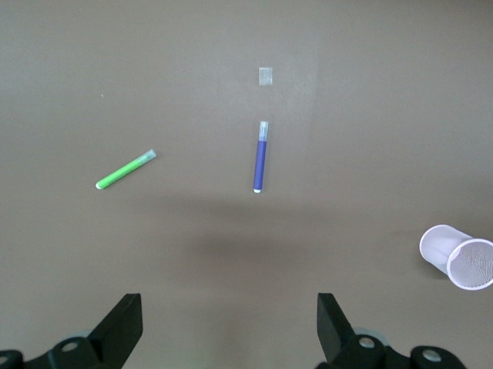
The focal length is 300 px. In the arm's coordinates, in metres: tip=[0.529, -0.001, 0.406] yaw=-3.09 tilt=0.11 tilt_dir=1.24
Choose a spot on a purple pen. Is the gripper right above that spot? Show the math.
Purple pen: at (264, 124)
Going straight down, the gripper lands at: (252, 179)
Gap right in the picture ≈ 0.024 m
Gap up in the picture ≈ 0.102 m
Picture right, in the arm's axes = (cos(yaw), sin(yaw)) = (cos(-3.09), sin(-3.09)) = (-0.999, -0.052)
Picture up, in the arm's axes = (-sin(yaw), cos(yaw)) = (0.052, -0.999)
Move = gap right × picture right + gap up × picture up = 0.024 × (-0.999, -0.052) + 0.102 × (0.052, -0.999) = (-0.019, -0.103) m
New position = tip + move = (0.529, -0.001) + (-0.019, -0.103) = (0.510, -0.104) m
Length of the move = √((-0.019)² + (-0.103)²) = 0.105 m
Lined up (within 0.02 m)? 0.105 ≥ 0.02, so no
